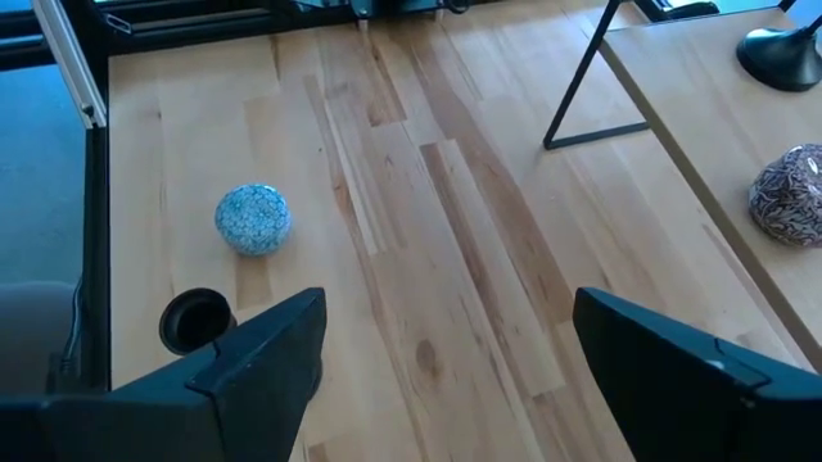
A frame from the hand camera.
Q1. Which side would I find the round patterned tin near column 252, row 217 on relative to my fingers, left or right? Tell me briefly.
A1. left

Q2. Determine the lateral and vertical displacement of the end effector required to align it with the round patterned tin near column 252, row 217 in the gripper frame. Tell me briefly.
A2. Go 157 mm left and 60 mm down.

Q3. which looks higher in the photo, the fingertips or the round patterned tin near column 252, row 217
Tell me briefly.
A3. In the photo, the round patterned tin near column 252, row 217 appears higher than the fingertips.

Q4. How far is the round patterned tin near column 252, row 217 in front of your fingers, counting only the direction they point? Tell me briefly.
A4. Around 248 mm to go.

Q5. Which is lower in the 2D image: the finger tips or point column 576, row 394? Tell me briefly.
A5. In the 2D image, point column 576, row 394 appears lower than the finger tips.

